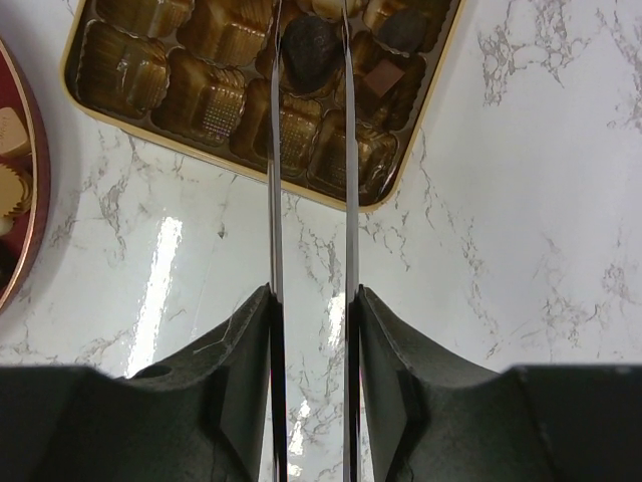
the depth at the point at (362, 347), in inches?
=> Around 5.0 in
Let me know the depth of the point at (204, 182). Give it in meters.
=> Around 0.256 m
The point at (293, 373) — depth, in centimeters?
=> Around 26.9 cm
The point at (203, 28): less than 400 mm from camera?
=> Yes
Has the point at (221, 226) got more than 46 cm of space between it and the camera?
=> No
